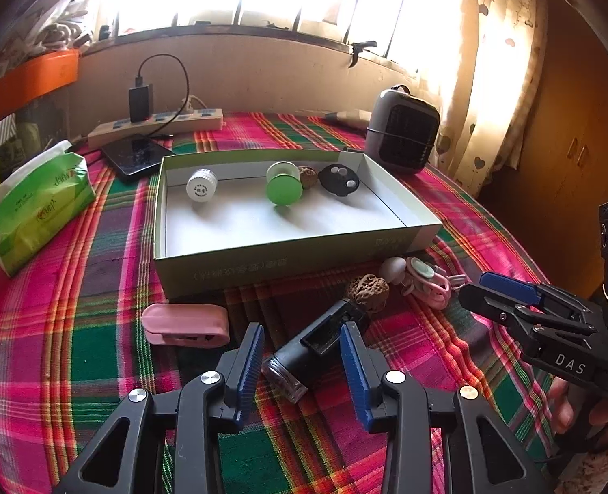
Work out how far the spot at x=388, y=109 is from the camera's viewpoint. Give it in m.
The spot at x=388, y=109 is at a depth of 0.31 m.
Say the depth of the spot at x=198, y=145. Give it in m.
The distance between the lens and the spot at x=198, y=145 is 0.31 m.
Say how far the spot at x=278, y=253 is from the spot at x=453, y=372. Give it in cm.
The spot at x=278, y=253 and the spot at x=453, y=372 sit about 15 cm from each other.
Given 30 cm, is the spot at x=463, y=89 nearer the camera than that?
No.
